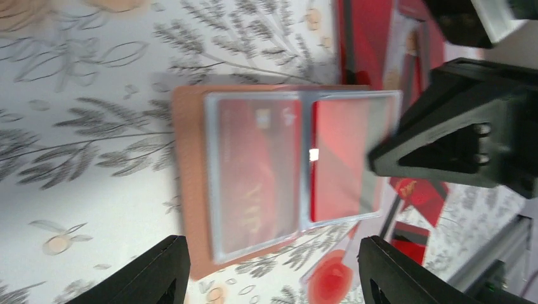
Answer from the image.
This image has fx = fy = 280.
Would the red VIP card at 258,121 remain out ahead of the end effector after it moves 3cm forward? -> yep
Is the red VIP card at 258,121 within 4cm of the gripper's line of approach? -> yep
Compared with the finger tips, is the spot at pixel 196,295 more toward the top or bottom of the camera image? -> bottom
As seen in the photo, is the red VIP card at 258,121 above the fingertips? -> yep
